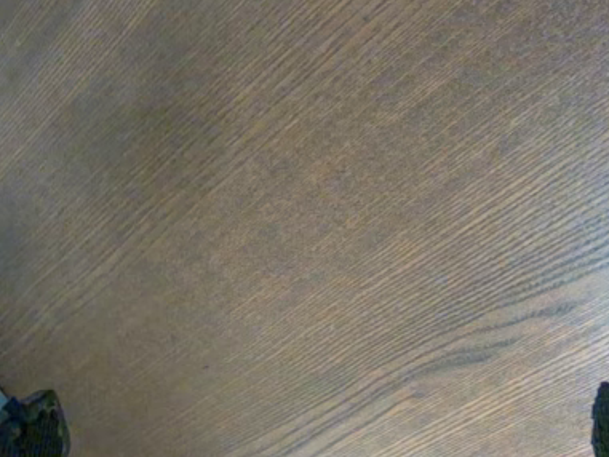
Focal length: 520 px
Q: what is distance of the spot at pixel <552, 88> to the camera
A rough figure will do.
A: Around 25 cm
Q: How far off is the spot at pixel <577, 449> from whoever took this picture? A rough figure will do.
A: Around 28 cm
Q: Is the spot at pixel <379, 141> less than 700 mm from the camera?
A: Yes
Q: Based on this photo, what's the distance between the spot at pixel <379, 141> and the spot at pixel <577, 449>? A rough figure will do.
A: Around 20 cm
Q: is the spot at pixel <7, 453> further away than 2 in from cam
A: Yes
